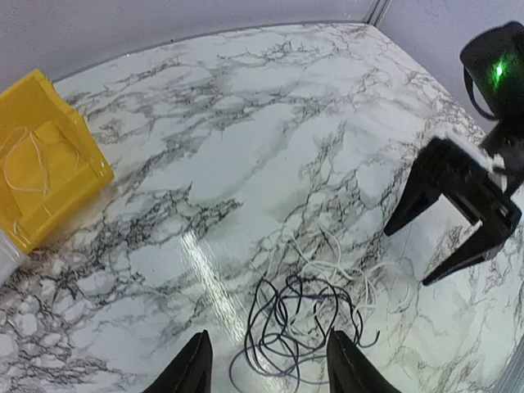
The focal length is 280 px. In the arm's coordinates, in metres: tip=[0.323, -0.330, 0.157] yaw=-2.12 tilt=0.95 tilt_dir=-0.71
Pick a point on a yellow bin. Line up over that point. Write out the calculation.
Yellow bin: pixel (55, 168)
Going straight down, the gripper lands at: (236, 342)
Error right in the image ~ -0.222 m
Error up in the image ~ 0.161 m
Image right, in the arm's axes = (cos(yaw), sin(yaw)) = (cos(-2.12), sin(-2.12)) = (-0.522, -0.853)
Image up, in the arm's axes = (-sin(yaw), cos(yaw)) = (0.853, -0.522)
Move = error right * image right + error up * image up = -0.222 * (-0.522, -0.853) + 0.161 * (0.853, -0.522) = (0.253, 0.105) m
Goal = tip + move = (0.323, -0.330) + (0.253, 0.105) = (0.576, -0.225) m
Distance to move = sqrt(0.253**2 + 0.105**2) = 0.274 m
Lined up before the move (within 0.02 m)? 0.274 >= 0.02, so no
